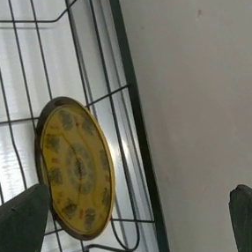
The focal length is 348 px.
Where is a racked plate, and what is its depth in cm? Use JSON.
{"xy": [76, 167], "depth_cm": 36.6}
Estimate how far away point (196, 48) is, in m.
0.386
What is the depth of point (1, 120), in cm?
39.1
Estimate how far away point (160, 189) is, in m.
0.502
